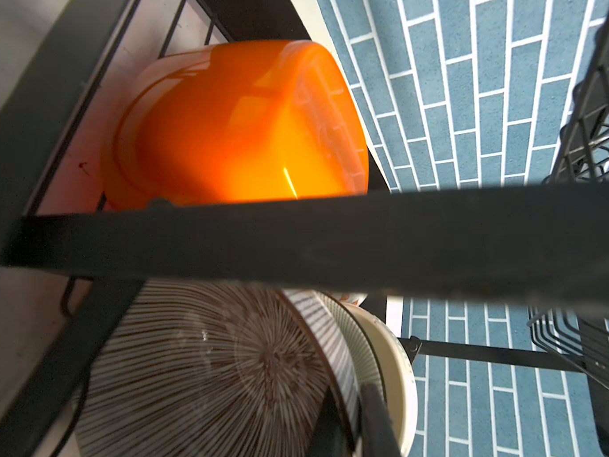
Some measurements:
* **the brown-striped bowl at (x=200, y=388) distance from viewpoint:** 13.9 centimeters
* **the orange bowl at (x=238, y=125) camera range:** 11.1 centimeters
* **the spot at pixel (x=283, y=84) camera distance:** 11.2 centimeters
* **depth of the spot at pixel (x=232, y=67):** 12.9 centimeters
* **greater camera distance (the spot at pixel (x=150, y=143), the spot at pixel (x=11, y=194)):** The spot at pixel (x=150, y=143)
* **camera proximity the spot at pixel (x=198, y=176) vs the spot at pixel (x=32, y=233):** The spot at pixel (x=32, y=233)
